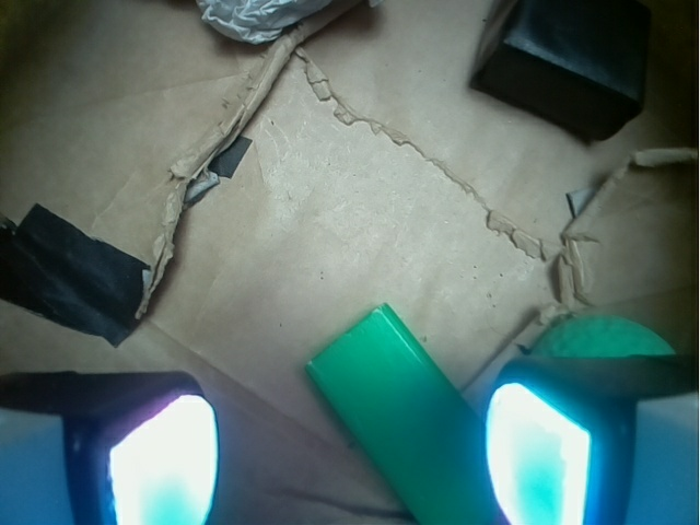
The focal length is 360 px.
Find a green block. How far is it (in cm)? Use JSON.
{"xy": [385, 387], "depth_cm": 9.6}
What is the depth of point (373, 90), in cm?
11.4
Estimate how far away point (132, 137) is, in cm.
10.7
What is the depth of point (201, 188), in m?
0.108
